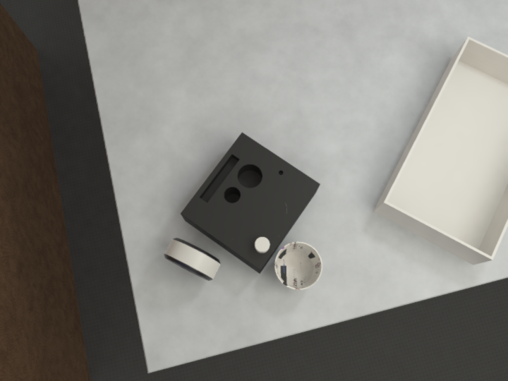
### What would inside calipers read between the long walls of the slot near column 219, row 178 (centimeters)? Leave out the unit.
1.6

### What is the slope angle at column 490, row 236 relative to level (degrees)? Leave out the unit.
90

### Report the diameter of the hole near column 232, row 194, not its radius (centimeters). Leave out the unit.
2.6

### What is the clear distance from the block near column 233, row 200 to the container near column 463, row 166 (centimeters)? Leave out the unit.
10.1

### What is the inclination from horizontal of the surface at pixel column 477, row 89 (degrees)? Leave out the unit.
0

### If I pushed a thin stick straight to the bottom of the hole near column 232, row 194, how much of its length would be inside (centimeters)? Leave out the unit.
4.5

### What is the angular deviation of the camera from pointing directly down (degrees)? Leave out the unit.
15

